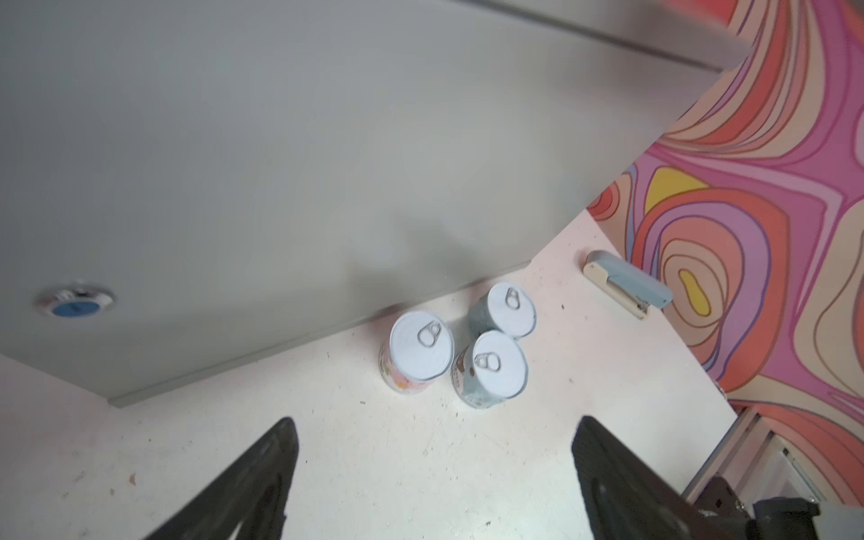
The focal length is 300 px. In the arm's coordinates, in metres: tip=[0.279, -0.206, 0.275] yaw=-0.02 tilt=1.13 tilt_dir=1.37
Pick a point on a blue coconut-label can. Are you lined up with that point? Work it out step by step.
Blue coconut-label can: at (490, 368)
Going straight down, the gripper lands at: (334, 481)
Gap right in the picture ≈ 0.149 m
Gap up in the picture ≈ 0.099 m
Picture right, in the arm's axes = (cos(yaw), sin(yaw)) = (cos(-0.02), sin(-0.02)) = (1.000, -0.020)
Picture up, in the arm's axes = (-sin(yaw), cos(yaw)) = (0.020, 1.000)
Move = gap right * picture right + gap up * picture up = 0.149 * (1.000, -0.020) + 0.099 * (0.020, 1.000) = (0.151, 0.096) m
Goal = tip + move = (0.279, -0.206) + (0.151, 0.096) = (0.430, -0.110) m
Length of the move = sqrt(0.151^2 + 0.096^2) = 0.179 m
Lined up (within 0.02 m)? 0.179 >= 0.02, so no
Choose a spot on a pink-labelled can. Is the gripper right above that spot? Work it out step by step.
Pink-labelled can: at (415, 357)
Going straight down, the gripper lands at: (334, 481)
Gap right in the picture ≈ 0.059 m
Gap up in the picture ≈ 0.101 m
Picture right, in the arm's axes = (cos(yaw), sin(yaw)) = (cos(-0.02), sin(-0.02)) = (1.000, -0.020)
Picture up, in the arm's axes = (-sin(yaw), cos(yaw)) = (0.020, 1.000)
Move = gap right * picture right + gap up * picture up = 0.059 * (1.000, -0.020) + 0.101 * (0.020, 1.000) = (0.061, 0.100) m
Goal = tip + move = (0.279, -0.206) + (0.061, 0.100) = (0.340, -0.106) m
Length of the move = sqrt(0.061^2 + 0.100^2) = 0.117 m
Lined up (within 0.02 m)? 0.117 >= 0.02, so no
